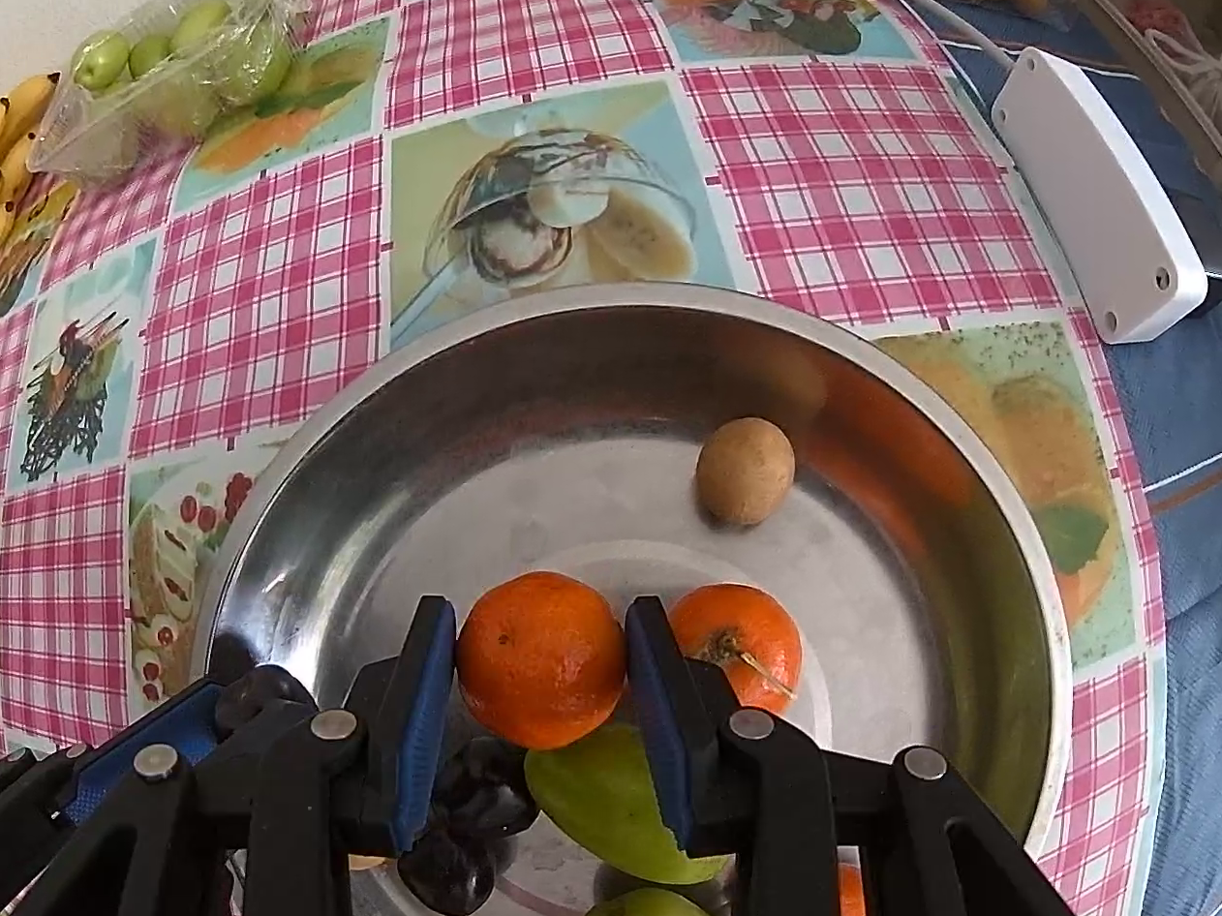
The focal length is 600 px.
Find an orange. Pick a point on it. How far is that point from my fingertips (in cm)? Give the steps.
Where the fingertips would meet: at (539, 624), depth: about 12.9 cm
Orange: at (538, 650), depth: about 10.8 cm
Forward = object depth - fingertip depth = 10.8 - 12.9 = -2.1 cm
Right of the fingertips: about 0.0 cm
Down from the fingertips: about -0.1 cm
Straight-line distance = sqrt(forward^2 + right^2 + down^2) = sqrt((-2.1)^2 + 0.0^2 + (-0.1)^2) = 2.1 cm
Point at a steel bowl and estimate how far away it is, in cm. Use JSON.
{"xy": [538, 431], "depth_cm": 16.6}
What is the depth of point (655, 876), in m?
0.109
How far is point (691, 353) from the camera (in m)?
0.146
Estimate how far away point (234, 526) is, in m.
0.148
